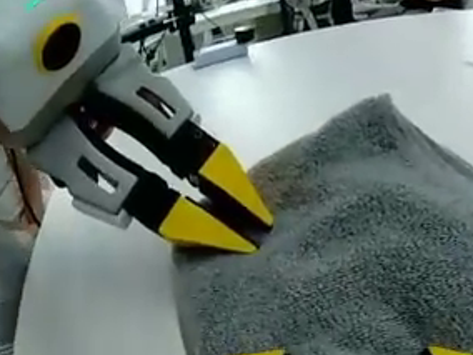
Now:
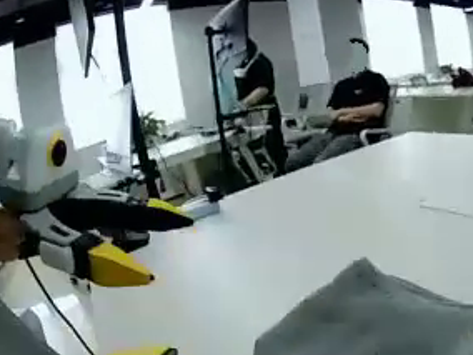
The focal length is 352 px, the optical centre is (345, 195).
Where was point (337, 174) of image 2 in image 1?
[397, 30]
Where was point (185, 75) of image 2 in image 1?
out of view
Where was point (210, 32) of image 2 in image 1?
out of view
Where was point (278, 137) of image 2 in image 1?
[347, 6]
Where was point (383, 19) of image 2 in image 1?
out of view
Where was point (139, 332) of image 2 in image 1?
hidden
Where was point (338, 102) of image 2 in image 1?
out of view
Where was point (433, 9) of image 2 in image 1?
out of view
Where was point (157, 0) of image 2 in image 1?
out of view
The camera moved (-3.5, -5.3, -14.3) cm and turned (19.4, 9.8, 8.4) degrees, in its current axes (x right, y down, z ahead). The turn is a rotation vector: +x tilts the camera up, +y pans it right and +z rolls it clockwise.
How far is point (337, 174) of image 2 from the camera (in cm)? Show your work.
Same point in image 1: (397, 30)
Lens distortion: too large to triangulate
Estimated depth ≈ 95.4 cm
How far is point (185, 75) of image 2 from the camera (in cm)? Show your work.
Same point in image 1: out of view, so can't triangulate
Estimated depth ≈ 423.4 cm
